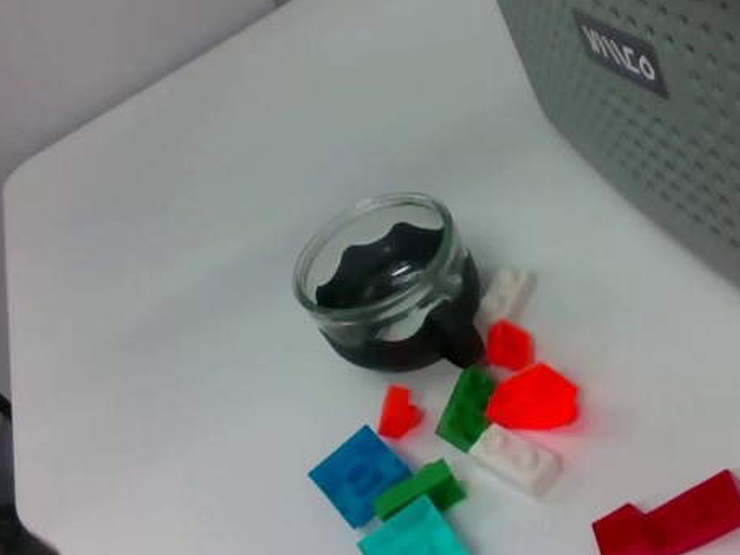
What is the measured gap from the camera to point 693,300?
0.389 meters

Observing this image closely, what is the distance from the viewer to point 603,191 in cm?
45.7

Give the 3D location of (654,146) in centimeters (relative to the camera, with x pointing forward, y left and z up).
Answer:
(36.0, -10.5, 4.8)

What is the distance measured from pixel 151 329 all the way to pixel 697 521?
325 millimetres

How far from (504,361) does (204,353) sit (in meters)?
0.174

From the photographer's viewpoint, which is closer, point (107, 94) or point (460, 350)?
point (460, 350)

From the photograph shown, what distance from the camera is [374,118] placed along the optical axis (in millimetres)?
595

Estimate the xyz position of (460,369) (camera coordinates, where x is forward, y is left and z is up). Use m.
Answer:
(0.418, -0.039, -0.040)

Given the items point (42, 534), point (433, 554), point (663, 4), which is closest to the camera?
point (663, 4)

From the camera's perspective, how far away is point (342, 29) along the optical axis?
700mm

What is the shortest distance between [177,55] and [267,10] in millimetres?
80

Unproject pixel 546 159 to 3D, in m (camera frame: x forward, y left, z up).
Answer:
(0.493, -0.089, 0.060)

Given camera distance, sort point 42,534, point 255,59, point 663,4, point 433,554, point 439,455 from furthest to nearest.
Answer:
point 255,59 > point 42,534 > point 439,455 > point 433,554 > point 663,4

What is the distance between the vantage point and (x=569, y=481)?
1.165 feet

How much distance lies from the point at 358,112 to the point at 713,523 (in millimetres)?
368

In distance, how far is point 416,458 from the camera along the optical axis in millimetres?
394

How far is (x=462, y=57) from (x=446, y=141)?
0.083 metres

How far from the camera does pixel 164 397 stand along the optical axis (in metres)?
0.495

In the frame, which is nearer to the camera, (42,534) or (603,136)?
(603,136)

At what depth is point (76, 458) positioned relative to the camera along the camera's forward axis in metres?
0.490

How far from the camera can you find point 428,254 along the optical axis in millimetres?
441

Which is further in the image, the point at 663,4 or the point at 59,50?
the point at 59,50

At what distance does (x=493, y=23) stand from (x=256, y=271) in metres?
0.222
